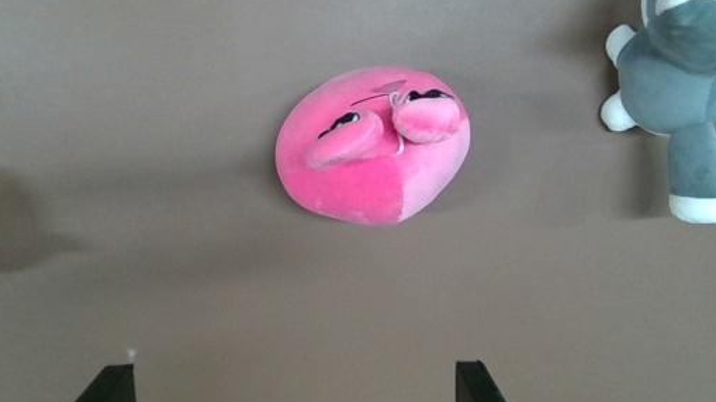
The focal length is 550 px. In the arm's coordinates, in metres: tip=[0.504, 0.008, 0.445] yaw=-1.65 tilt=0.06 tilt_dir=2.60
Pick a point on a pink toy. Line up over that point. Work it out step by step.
Pink toy: at (376, 144)
Going straight down, the gripper lands at: (326, 180)
Error right in the picture ≈ 0.041 m
Error up in the picture ≈ 0.036 m
Picture right, in the arm's axes = (cos(yaw), sin(yaw)) = (cos(-1.65), sin(-1.65)) = (-0.079, -0.997)
Picture up, in the arm's axes = (-sin(yaw), cos(yaw)) = (0.997, -0.079)
Move = error right × picture right + error up × picture up = 0.041 × (-0.079, -0.997) + 0.036 × (0.997, -0.079) = (0.033, -0.044) m
Goal = tip + move = (0.504, 0.008) + (0.033, -0.044) = (0.537, -0.036) m
Length of the move = √(0.033² + (-0.044)²) = 0.055 m
Lined up before the move (within 0.02 m)? 0.055 ≥ 0.02, so no
